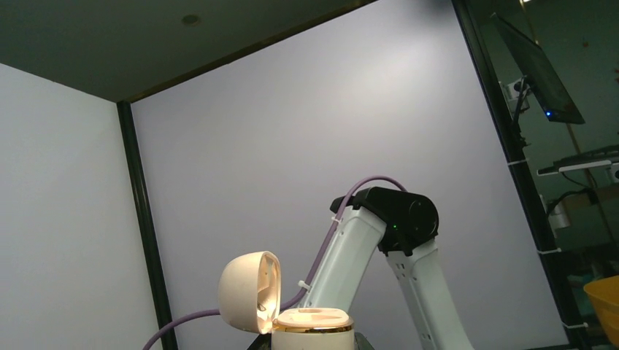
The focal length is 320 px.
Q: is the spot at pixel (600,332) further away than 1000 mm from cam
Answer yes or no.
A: no
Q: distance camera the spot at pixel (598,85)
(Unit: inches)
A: 74.0 in.
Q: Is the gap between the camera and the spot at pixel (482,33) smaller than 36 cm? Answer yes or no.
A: no
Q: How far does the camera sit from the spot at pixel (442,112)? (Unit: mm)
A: 784 mm, roughly.
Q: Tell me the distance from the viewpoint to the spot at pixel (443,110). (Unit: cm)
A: Maybe 78.4 cm.
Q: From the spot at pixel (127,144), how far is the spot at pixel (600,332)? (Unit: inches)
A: Straight line: 51.6 in.
